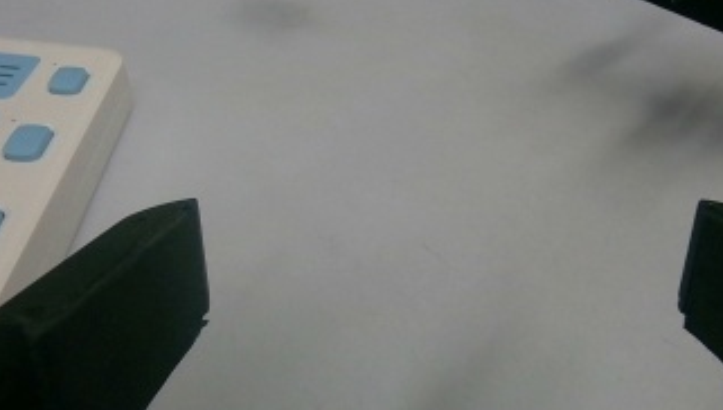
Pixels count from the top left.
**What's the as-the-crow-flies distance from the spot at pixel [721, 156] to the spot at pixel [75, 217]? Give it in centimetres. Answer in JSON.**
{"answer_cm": 37.5}

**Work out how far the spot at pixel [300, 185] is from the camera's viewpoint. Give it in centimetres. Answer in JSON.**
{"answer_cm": 23.3}

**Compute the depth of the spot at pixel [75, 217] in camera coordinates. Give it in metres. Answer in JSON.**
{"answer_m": 0.193}

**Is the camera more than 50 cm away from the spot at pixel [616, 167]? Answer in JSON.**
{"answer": false}

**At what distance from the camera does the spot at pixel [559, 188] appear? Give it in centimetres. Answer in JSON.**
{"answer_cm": 26.1}

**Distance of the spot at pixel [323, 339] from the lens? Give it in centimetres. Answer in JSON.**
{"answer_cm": 18.0}

